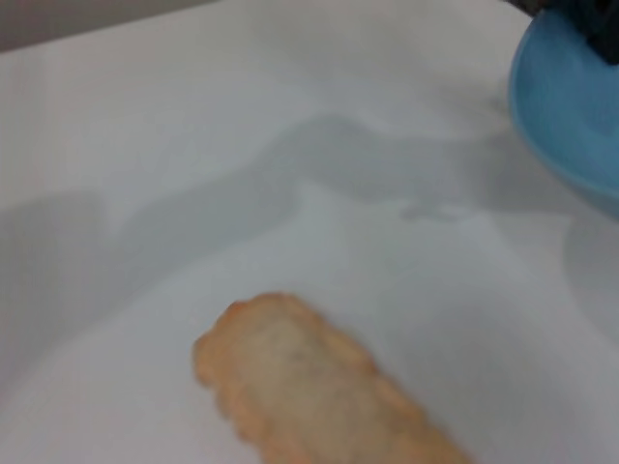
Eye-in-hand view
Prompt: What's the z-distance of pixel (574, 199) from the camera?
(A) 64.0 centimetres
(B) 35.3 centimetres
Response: (B)

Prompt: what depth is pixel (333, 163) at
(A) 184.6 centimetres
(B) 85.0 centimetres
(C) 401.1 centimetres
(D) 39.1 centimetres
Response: (D)

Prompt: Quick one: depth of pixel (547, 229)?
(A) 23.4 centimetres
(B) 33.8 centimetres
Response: (B)

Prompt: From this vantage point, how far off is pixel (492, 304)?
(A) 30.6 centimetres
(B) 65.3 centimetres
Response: (A)

